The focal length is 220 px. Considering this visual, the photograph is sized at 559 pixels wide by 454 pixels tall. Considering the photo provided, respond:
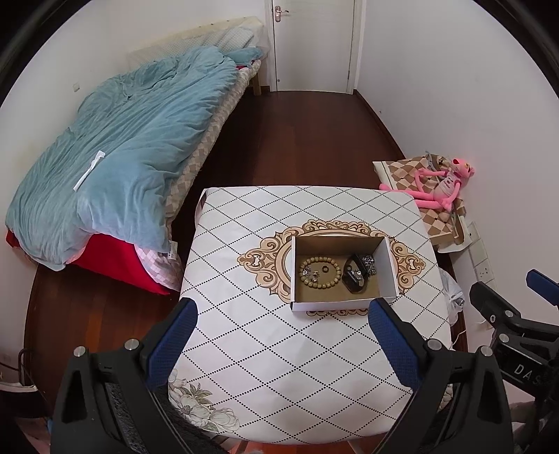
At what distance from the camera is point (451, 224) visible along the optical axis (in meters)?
0.73

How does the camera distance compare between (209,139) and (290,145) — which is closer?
(209,139)

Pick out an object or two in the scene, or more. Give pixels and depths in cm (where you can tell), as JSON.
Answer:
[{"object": "box", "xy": [386, 270], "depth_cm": 36.0}, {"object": "bead bracelet", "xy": [320, 272]}, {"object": "table", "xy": [265, 353], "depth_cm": 33.7}]

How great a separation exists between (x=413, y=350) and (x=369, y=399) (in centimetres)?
34.0

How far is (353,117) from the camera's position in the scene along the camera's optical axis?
164.2cm

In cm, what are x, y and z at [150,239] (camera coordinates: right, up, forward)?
(-30.3, -0.5, 43.1)

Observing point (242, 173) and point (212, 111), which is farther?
point (242, 173)

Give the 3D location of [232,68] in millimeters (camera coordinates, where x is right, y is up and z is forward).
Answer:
(-299, 1039, 988)

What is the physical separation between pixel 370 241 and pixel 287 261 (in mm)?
170

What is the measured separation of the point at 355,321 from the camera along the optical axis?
36.0cm

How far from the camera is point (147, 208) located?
0.41 meters

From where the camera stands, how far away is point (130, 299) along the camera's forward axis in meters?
0.83

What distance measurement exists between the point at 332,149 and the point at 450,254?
3.251 ft

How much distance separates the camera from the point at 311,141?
141.2cm

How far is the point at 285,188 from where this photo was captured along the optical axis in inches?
21.25

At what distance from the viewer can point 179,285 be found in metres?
0.59

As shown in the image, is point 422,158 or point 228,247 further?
point 422,158

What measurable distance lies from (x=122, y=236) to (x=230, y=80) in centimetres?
97.7
